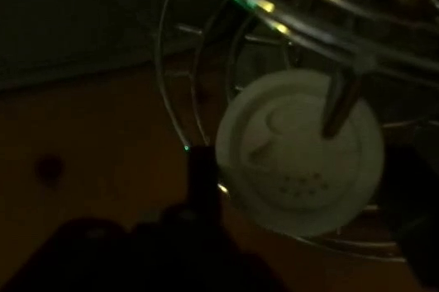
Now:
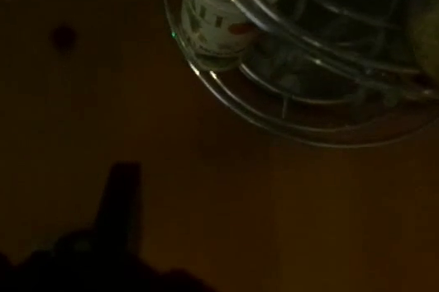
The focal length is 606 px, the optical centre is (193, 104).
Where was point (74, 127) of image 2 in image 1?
hidden
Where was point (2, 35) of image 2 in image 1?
out of view
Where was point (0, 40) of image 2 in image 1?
out of view
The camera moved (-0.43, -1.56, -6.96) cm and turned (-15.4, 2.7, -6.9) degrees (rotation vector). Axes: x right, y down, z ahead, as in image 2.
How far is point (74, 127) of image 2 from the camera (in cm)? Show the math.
Match in image 1: hidden, so can't triangulate
Estimated depth ≈ 32.5 cm
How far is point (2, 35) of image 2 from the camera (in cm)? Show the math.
Match in image 1: out of view, so can't triangulate
Estimated depth ≈ 33.2 cm
